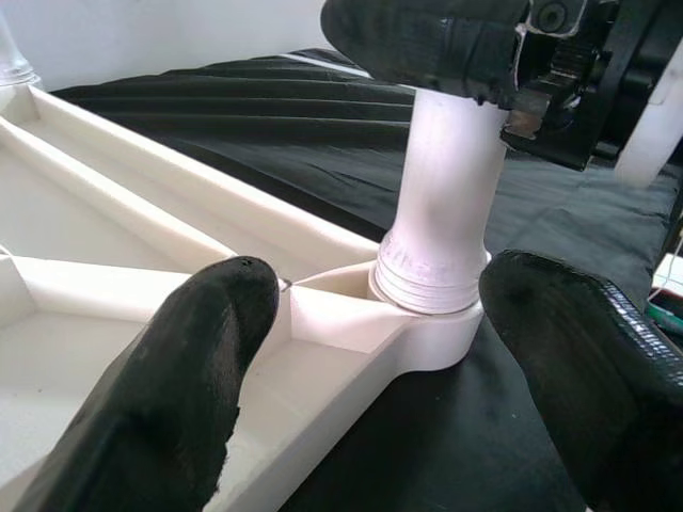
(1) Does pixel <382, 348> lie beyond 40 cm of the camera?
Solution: no
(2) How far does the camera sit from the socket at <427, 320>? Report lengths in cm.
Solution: approx. 18.3 cm
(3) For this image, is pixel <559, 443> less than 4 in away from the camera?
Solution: yes
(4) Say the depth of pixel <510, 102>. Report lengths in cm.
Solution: approx. 10.2 cm
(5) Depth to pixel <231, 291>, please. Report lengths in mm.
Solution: approx. 79 mm
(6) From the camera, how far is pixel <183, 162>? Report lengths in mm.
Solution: approx. 269 mm
